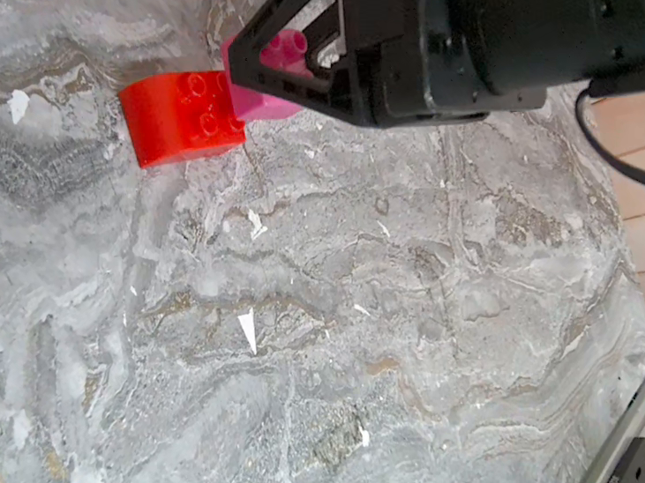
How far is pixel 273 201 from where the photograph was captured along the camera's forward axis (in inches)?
11.81

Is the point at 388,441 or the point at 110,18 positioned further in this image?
the point at 388,441

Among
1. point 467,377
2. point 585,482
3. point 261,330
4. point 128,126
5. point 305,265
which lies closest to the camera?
point 128,126

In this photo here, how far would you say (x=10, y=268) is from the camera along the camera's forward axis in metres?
0.200

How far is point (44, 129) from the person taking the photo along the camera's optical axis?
22.0 centimetres

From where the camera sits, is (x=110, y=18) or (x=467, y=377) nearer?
(x=110, y=18)

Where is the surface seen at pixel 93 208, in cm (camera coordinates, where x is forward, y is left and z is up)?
(22.8, 9.1, 1.2)

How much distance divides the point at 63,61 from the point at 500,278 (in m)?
0.335

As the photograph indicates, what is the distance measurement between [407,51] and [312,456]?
0.610ft

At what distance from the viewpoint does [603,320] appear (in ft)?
1.885

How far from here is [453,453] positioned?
1.208 ft

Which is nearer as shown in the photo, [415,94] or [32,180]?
[415,94]

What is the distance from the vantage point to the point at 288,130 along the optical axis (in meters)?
0.319

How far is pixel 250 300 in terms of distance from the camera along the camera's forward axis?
276 millimetres

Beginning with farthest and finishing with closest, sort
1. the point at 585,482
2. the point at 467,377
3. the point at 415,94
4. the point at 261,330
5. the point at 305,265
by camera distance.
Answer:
the point at 585,482 → the point at 467,377 → the point at 305,265 → the point at 261,330 → the point at 415,94

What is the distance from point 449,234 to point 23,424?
11.63 inches

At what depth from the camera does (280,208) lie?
0.302 meters

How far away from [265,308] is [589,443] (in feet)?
1.171

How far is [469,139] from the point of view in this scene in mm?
458

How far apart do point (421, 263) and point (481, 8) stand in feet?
0.703

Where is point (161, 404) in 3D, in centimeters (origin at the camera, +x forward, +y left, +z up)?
(23.0, 6.6, -6.2)

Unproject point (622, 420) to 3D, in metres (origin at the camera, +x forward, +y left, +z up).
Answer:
(0.574, -0.273, -0.158)

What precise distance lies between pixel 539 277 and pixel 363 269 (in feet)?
0.720
